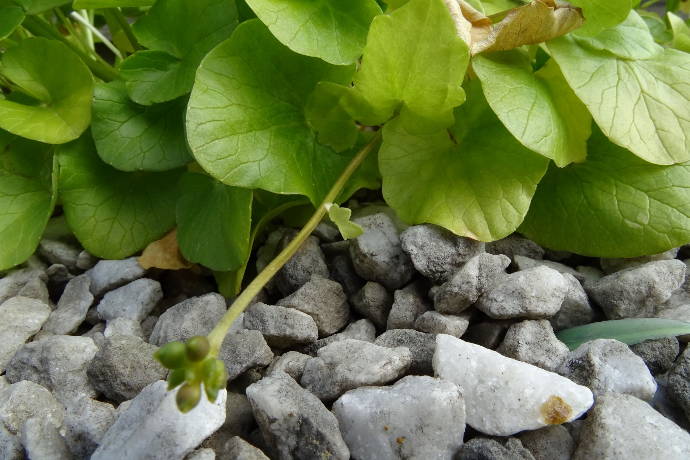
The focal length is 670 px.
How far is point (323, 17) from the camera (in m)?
0.15
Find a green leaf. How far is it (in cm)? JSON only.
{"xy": [261, 116], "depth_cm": 15.3}
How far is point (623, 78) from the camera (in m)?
0.15
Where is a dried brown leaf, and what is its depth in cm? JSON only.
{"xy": [164, 254], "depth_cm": 17.3}
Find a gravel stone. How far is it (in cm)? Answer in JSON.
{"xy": [506, 389], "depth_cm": 12.1}
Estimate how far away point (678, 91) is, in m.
0.15
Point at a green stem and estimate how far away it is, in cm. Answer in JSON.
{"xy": [287, 251], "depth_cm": 13.8}
